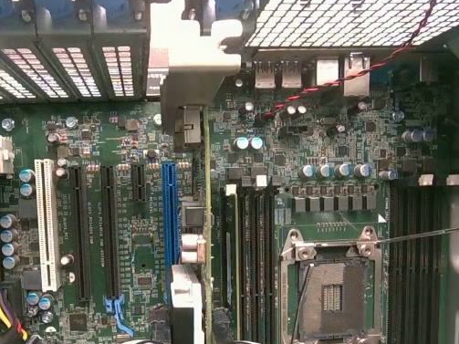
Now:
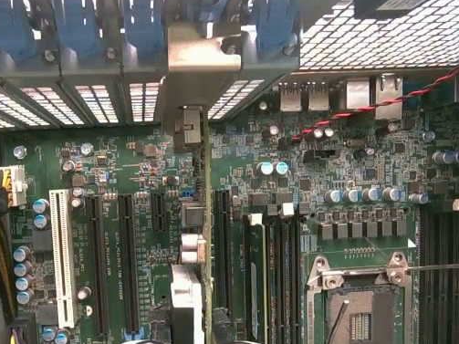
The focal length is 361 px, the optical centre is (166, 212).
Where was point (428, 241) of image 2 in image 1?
[397, 216]
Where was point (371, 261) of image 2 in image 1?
[343, 234]
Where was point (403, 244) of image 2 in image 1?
[374, 219]
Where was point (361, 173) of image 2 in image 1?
[334, 150]
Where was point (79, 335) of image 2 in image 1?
[63, 301]
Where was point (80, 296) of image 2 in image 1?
[63, 261]
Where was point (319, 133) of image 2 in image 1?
[293, 110]
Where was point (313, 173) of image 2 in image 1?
[287, 150]
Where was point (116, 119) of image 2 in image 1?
[99, 94]
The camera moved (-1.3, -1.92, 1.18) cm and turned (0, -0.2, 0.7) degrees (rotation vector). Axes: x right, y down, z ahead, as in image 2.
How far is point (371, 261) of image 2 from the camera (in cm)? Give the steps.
Same point in image 1: (343, 234)
Lens distortion: small
With the camera's turn undone = (343, 234) rotated by (0, 0.2, -0.7) degrees = (345, 232)
Parallax in y = 232 - 261 = -29 px
Pixels from centre = 232 - 212 = 20 px
Depth = (focal length * move down - pixels from centre * move ahead) / parallax = (361 * (-1.92) - 20 * 1.18) / (-29) = (-693.12 - 23.6) / (-29) = -716.72 / (-29) = 24.7 cm
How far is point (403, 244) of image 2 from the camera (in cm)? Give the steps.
Same point in image 1: (374, 219)
Lens distortion: small
With the camera's turn undone = (374, 219) rotated by (0, 0.2, -0.7) degrees = (376, 216)
Parallax in y = 216 - 244 = -28 px
Pixels from centre = 216 - 212 = 4 px
Depth = (focal length * move down - pixels from centre * move ahead) / parallax = (361 * (-1.92) - 4 * 1.18) / (-28) = (-693.12 - 4.72) / (-28) = -697.84 / (-28) = 24.9 cm
